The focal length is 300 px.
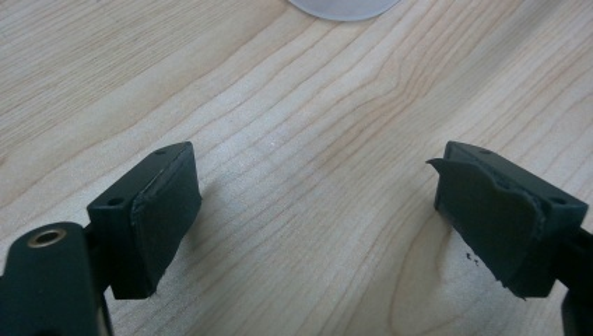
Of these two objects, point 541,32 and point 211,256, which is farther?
point 541,32

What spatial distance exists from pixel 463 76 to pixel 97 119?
0.481 feet

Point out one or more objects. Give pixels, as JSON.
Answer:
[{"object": "box", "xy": [343, 6]}]

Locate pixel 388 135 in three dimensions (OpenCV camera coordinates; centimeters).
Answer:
(3.4, -1.2, 11.3)

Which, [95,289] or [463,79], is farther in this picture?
[463,79]

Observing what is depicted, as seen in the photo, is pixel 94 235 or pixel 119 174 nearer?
pixel 94 235

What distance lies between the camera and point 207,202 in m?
0.10

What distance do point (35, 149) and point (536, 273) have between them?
0.510 feet

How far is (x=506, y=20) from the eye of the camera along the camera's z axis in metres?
0.14

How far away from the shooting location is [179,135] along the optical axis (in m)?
0.11

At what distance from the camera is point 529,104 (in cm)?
11.9

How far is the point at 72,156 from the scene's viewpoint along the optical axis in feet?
0.36

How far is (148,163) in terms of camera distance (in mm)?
78

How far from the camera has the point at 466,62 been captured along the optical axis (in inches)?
5.01

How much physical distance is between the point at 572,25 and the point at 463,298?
0.444 feet

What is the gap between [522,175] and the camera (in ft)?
0.22

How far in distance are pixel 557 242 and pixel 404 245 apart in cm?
4.2

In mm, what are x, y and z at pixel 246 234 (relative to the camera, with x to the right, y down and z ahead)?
(-16, 21, 98)
